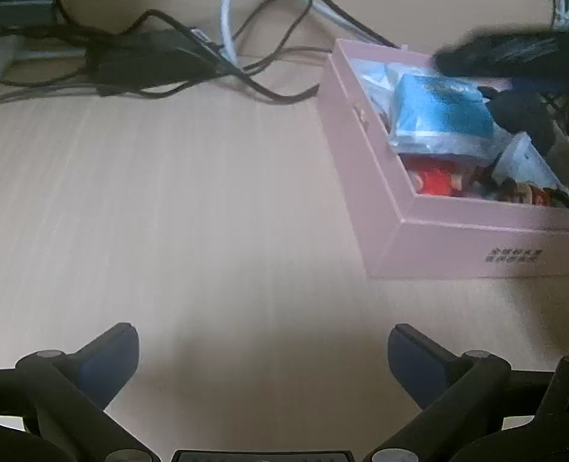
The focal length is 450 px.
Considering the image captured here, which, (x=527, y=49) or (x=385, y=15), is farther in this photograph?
(x=385, y=15)

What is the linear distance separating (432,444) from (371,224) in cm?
20.5

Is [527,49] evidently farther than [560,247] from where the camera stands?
No

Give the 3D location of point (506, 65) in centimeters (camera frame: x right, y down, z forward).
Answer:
(9.0, -6.6, 16.1)

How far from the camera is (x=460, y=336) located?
9.68 inches

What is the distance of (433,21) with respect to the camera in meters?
0.41

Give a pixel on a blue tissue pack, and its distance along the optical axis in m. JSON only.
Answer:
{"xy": [439, 112], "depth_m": 0.276}

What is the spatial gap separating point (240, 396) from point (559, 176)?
0.947 ft

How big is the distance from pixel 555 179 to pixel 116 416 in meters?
0.32

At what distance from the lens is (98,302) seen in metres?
0.22

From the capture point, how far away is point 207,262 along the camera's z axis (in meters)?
0.25

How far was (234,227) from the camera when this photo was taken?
0.886ft

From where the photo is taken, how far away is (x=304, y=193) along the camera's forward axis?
30.2 centimetres

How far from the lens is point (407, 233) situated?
0.783 feet

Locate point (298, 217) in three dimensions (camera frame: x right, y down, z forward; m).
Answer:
(0.009, -0.009, 0.286)

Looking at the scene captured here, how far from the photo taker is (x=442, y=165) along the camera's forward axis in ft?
0.92

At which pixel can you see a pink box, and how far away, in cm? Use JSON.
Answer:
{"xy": [459, 237], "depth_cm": 24.6}

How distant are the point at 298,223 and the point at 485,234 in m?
0.11

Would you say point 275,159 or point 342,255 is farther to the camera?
point 275,159
